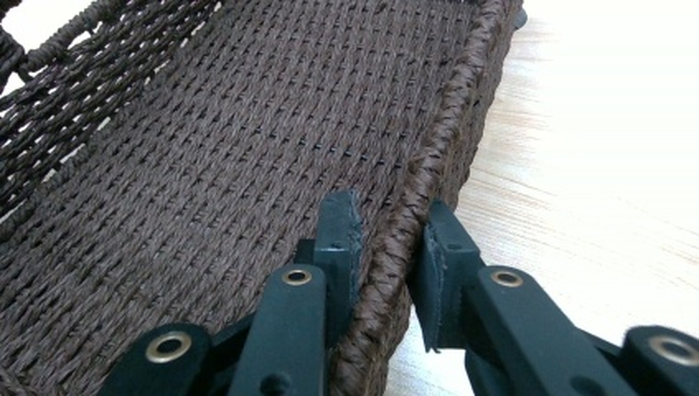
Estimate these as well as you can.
**Question:** More than 0.33m between the camera and the basket floor located at (x=205, y=165)?
1: Yes 2: No
**Answer:** 2: No

**Question:** Any idea how far the surface at (x=53, y=127) is from the surface at (x=661, y=131)?
1: 0.382m 2: 0.736m
**Answer:** 1: 0.382m

**Question:** Going by depth from the camera, is the surface at (x=620, y=253) the nearer one relative to the surface at (x=653, y=42)?
1: Yes 2: No
**Answer:** 1: Yes

**Question:** Find the depth of the surface at (x=661, y=131).
1: 0.226m 2: 0.115m
**Answer:** 1: 0.226m

**Question:** the depth at the surface at (x=609, y=55)?
1: 0.265m 2: 0.144m
**Answer:** 1: 0.265m

**Question:** Guess how far the surface at (x=38, y=317) is from the lens.
1: 0.119m 2: 0.076m 3: 0.297m 4: 0.188m
**Answer:** 4: 0.188m

